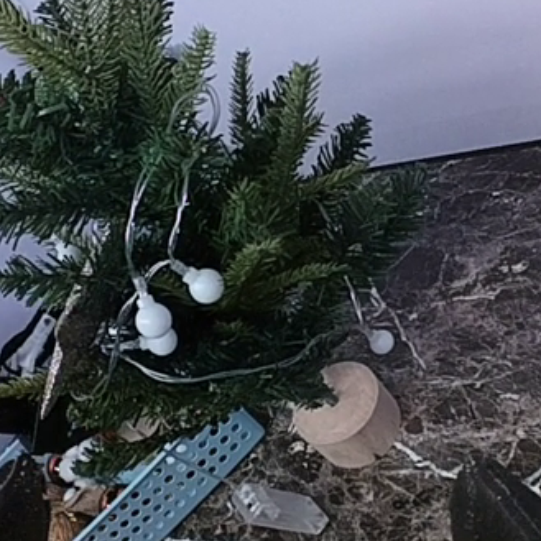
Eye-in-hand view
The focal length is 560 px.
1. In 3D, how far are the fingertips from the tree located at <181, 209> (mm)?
157
